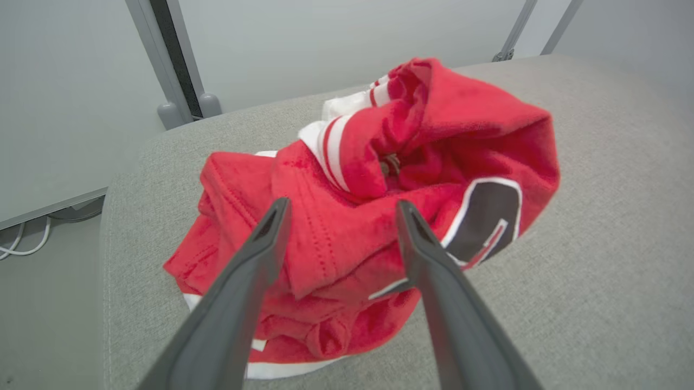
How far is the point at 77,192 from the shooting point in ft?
1.786

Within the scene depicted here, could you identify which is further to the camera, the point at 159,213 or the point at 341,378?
the point at 159,213

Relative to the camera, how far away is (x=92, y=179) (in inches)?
21.41

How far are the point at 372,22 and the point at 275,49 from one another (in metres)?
0.253

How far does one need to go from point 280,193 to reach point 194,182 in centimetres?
16.5

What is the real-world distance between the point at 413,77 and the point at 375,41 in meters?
0.626

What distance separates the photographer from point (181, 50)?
0.478 metres

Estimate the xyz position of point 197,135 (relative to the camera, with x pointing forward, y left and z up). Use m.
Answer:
(0.303, 0.169, 0.067)

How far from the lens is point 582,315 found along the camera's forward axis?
19.0 cm

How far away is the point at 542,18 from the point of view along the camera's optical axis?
2.710 ft

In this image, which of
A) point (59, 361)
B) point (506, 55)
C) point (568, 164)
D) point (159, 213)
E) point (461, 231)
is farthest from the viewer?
point (506, 55)

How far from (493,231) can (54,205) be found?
0.802m

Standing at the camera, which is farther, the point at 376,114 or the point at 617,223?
the point at 617,223

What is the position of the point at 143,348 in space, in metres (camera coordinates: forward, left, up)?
(0.169, 0.132, -0.102)

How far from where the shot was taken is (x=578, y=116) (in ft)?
1.231

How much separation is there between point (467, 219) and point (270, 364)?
0.458ft

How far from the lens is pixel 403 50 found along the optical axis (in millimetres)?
744

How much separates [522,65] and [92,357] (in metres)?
0.965

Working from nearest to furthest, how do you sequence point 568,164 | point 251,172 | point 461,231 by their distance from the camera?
point 461,231 → point 251,172 → point 568,164

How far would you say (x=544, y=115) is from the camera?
10.6 cm

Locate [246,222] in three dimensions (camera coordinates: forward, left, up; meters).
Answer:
(0.137, 0.050, -0.015)

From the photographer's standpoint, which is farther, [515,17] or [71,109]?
[515,17]

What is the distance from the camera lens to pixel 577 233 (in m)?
0.237
